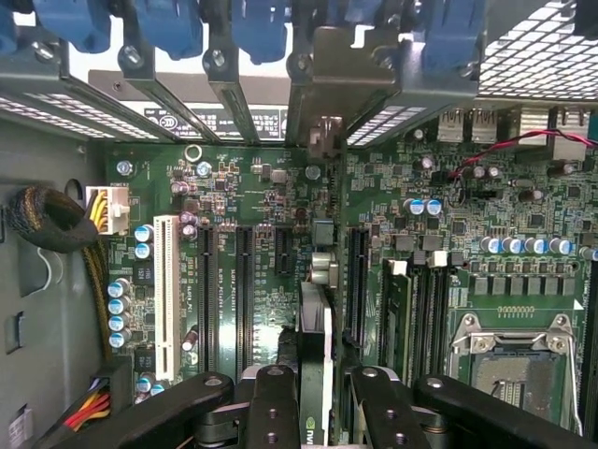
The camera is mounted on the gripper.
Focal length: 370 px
- camera range to the blue slot clips at <257, 23> (m): 0.077
- the empty processor socket at <519, 360> camera distance (m): 0.213
- the empty processor socket at <519, 360> → the blue slot clips at <257, 23> length (m): 0.228
- the spot at <573, 261> z-depth (m): 0.212
- viewer distance to the spot at <126, 319> (m): 0.198
- camera proximity the spot at <122, 248> vs the spot at <121, 122>: spot at <121, 122>
- Euclidean the spot at <58, 282>–the spot at <573, 261> (m): 0.272
